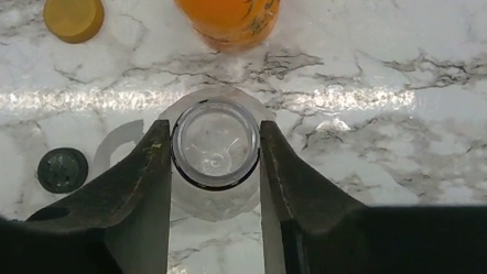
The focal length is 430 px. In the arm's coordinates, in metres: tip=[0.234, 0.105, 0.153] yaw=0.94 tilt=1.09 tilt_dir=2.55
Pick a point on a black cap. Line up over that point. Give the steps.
Black cap: pixel (63, 167)
Where the gripper would land: (218, 133)
Offset right in the image ≈ -0.115 m
Offset up in the image ≈ -0.010 m
Image right, in the arm's axes = (cos(yaw), sin(yaw)) = (cos(0.94), sin(0.94)) = (0.590, 0.808)
Image up, in the arm's axes = (-sin(yaw), cos(yaw)) = (-0.808, 0.590)
Move = offset right × image right + offset up × image up = -0.115 × (0.590, 0.808) + (-0.010) × (-0.808, 0.590) = (-0.060, -0.099) m
Target = tip + move = (0.234, 0.105) + (-0.060, -0.099) = (0.174, 0.006) m
Length of the move = √((-0.060)² + (-0.099)²) = 0.116 m
Lined up already (within 0.02 m)? 0.116 ≥ 0.02, so no
